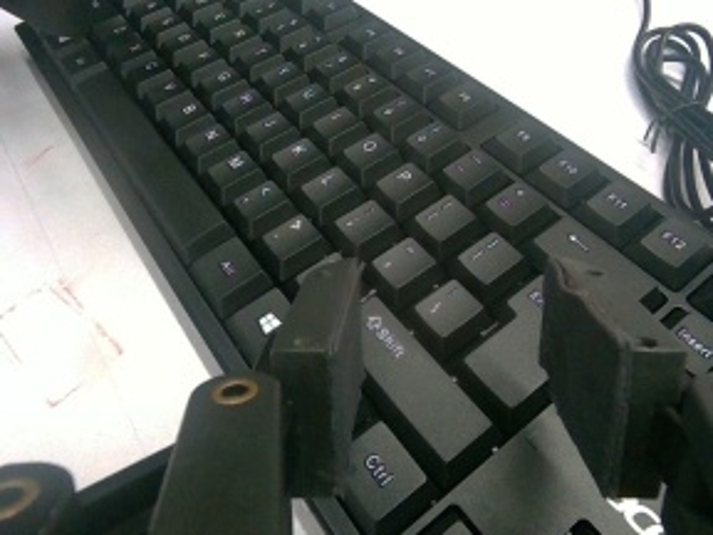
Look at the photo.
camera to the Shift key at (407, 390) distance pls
About 126mm from the camera.
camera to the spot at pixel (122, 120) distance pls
About 207mm from the camera.
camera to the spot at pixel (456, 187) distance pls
About 161mm from the camera.
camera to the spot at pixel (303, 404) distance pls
About 75mm from the camera.
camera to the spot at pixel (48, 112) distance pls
About 247mm from the camera.
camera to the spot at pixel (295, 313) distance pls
About 83mm from the camera.
